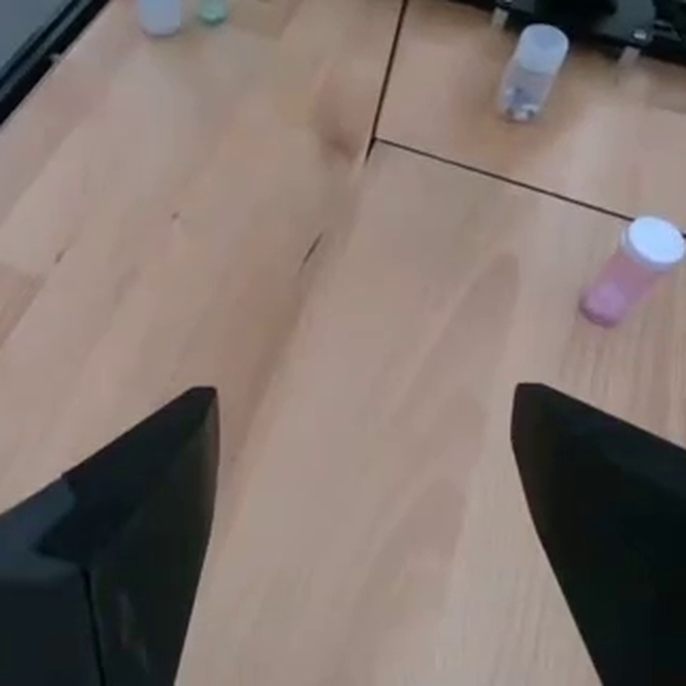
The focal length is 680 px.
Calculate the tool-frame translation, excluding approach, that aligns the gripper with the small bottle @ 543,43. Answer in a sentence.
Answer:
The in-plane displacement from the gripper axis to the small bottle @ 543,43 amounts to 14.1 cm right and 5.8 cm up.
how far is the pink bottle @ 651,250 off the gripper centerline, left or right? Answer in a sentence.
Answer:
With respect to the gripper tips, the lateral displacement of the pink bottle @ 651,250 is 14.3 cm right.
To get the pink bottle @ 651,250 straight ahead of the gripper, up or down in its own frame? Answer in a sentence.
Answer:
For pointing at the pink bottle @ 651,250, the required vertical shift in the gripper frame is down.
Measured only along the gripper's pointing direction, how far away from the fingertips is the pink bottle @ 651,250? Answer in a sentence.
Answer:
The along-axis distance from the fingertips to the pink bottle @ 651,250 works out to 20.4 cm.
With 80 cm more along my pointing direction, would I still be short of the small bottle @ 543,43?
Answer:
No
